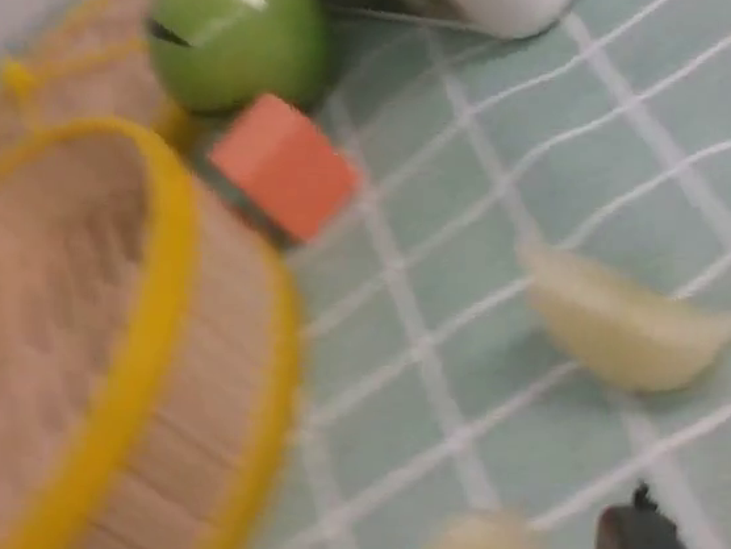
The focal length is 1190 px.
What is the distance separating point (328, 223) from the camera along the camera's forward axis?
44.5 centimetres

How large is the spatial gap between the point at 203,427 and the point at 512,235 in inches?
4.49

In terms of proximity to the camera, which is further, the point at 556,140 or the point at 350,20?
the point at 350,20

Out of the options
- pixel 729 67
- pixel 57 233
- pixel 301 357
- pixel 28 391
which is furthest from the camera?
pixel 57 233

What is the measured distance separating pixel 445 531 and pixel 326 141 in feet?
0.679

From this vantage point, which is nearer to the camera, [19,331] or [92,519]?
[92,519]

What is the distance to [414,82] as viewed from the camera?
1.531 ft

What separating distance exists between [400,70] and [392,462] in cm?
18.5

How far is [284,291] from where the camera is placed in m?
0.426

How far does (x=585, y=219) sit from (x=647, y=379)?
7.3 centimetres

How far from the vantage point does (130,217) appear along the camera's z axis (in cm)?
48.3

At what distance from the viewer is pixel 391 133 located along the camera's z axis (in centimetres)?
45.4

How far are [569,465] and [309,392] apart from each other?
4.33 inches

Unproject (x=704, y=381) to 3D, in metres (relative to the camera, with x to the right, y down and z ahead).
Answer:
(0.084, 0.027, 0.301)

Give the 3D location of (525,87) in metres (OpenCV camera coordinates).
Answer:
(0.056, -0.065, 0.422)

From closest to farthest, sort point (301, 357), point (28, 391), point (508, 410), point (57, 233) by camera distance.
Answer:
point (508, 410), point (301, 357), point (28, 391), point (57, 233)

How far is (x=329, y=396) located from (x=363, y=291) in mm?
41

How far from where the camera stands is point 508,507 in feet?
1.034

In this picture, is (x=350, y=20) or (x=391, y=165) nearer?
(x=391, y=165)

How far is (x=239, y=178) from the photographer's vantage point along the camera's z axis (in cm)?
43.2

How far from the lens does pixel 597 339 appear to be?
1.012 feet

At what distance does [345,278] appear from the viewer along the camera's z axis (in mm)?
418

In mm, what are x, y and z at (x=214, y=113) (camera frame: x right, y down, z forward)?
(-61, -65, 482)
